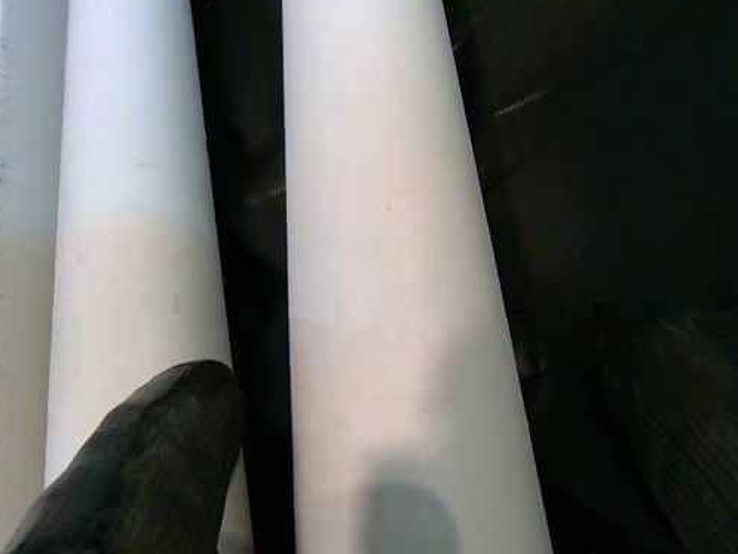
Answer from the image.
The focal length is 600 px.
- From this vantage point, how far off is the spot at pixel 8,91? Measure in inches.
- around 5.6 in
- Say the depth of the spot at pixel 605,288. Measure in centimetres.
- around 11.3 cm
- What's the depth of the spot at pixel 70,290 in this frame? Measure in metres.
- around 0.119 m
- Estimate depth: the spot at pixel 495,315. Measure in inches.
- around 4.0 in
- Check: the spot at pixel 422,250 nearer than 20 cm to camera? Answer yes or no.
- yes
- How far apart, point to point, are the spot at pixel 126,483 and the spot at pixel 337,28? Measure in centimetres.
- around 9.3 cm
